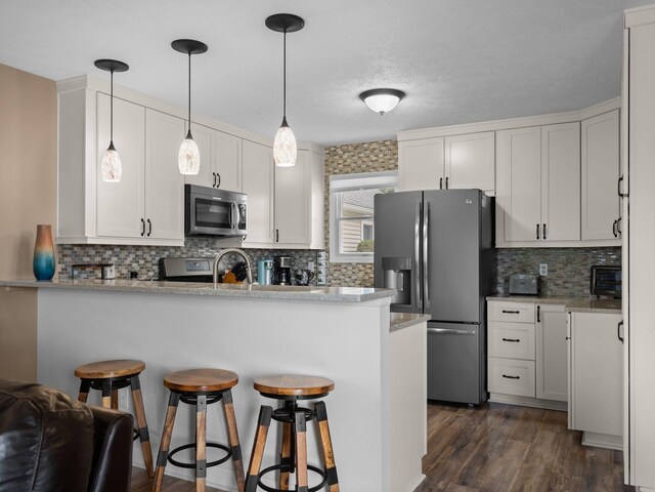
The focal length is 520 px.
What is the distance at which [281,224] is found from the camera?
5.34 meters

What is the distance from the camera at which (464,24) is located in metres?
2.64

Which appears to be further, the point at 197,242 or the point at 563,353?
the point at 197,242

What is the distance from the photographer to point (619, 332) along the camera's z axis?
2.79 m

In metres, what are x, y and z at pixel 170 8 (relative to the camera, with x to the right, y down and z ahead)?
(-0.74, -1.12, 2.49)

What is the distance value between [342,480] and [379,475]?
182 millimetres

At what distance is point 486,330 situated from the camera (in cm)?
433

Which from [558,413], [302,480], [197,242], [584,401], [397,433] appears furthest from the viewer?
[197,242]

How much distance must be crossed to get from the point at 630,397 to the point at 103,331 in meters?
2.79

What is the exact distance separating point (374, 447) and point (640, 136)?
1.90m

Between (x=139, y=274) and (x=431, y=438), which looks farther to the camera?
(x=139, y=274)

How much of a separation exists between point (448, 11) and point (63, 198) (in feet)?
8.75

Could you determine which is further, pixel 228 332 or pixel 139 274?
pixel 139 274

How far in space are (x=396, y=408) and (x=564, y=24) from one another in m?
2.07

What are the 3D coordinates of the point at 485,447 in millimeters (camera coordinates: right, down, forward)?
(984, 1252, 3268)

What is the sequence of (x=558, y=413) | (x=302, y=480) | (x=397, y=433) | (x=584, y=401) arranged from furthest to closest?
1. (x=558, y=413)
2. (x=584, y=401)
3. (x=397, y=433)
4. (x=302, y=480)

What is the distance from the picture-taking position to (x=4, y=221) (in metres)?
3.19

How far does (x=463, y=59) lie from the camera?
312 cm

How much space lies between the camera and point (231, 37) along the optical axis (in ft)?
9.19

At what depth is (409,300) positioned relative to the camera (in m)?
4.33

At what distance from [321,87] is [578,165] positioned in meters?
2.18

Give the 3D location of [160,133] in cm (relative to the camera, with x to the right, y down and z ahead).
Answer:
(-126, -84, 395)

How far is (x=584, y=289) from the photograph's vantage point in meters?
4.42
